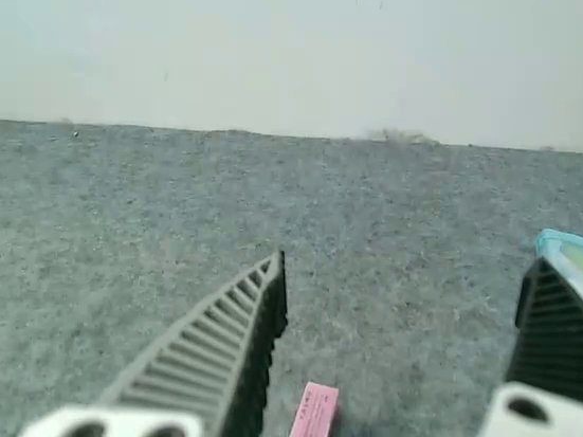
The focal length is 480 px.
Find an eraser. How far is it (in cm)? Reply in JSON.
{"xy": [315, 411], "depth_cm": 20.1}
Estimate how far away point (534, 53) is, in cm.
43.8
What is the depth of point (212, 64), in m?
0.45
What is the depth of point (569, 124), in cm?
46.2
